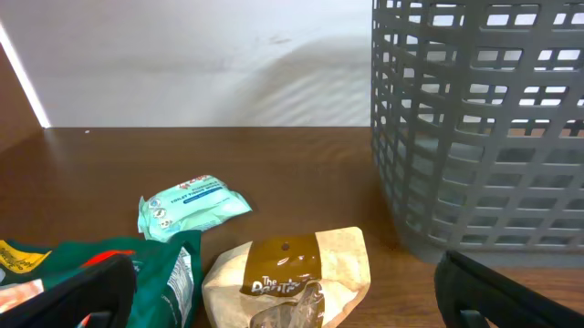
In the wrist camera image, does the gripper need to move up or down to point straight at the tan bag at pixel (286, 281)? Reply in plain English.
To be aimed dead at the tan bag, I should move in my camera view down.

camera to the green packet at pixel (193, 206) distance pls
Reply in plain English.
Measured from the camera, the green packet at pixel (193, 206) is 34.3 cm away.

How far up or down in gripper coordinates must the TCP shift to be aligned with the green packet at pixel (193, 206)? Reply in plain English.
For the arm to point straight at the green packet at pixel (193, 206), its up/down shift in the gripper frame is 12.2 cm down.

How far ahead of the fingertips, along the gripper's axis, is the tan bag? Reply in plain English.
The forward distance from the fingertips along the gripper's axis to the tan bag is 10.6 cm.

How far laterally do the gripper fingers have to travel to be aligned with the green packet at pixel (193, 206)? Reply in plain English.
The TCP must translate sideways to align with the green packet at pixel (193, 206), by 11.5 cm to the left.

